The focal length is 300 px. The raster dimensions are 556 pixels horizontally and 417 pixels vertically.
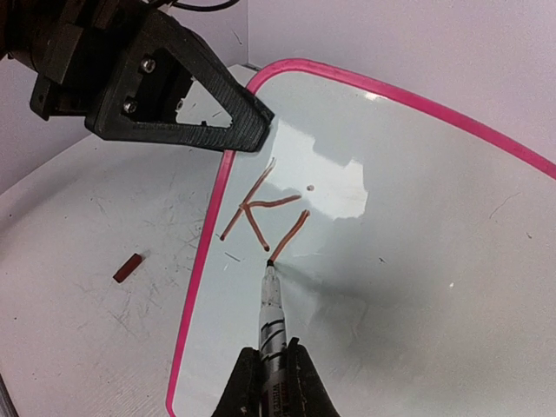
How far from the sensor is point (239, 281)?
0.151m

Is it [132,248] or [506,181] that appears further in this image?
[132,248]

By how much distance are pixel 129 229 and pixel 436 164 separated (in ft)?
1.205

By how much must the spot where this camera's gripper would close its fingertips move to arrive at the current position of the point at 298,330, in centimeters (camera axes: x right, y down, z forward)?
(1.2, 1.1, 5.1)

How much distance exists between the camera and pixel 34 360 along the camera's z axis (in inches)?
9.48

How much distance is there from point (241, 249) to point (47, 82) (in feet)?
0.404

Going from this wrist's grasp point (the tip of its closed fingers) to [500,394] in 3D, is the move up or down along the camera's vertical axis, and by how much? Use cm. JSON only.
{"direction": "down", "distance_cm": 5.2}

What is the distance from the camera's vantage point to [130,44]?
0.111 metres

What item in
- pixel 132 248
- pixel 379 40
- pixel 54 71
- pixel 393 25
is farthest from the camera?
pixel 379 40

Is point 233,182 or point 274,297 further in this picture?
point 233,182

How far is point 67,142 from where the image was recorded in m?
0.491

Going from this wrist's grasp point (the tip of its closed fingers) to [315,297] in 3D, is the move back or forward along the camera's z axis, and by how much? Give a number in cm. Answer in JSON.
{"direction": "forward", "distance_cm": 4.4}

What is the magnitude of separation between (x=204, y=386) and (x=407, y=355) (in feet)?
0.440

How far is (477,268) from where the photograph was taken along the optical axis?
10.8cm

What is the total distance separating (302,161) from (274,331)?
71mm

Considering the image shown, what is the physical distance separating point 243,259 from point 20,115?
52.2cm

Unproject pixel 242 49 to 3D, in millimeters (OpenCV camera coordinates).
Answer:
(-75, -425, 722)

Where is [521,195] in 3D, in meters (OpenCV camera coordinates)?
(0.106, -0.006, 0.096)

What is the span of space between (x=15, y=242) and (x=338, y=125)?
0.482 meters

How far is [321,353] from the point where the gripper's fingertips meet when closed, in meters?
0.059

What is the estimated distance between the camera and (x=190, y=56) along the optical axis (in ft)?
0.382

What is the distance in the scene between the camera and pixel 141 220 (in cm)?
37.9

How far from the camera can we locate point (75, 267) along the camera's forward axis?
0.326 metres

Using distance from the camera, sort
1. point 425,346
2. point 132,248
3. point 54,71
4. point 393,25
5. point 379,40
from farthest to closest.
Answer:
1. point 379,40
2. point 393,25
3. point 132,248
4. point 425,346
5. point 54,71

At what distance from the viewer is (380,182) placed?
11.8 cm

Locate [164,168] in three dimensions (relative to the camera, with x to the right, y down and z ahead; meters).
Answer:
(-0.167, -0.063, 0.447)

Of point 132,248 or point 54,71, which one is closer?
point 54,71
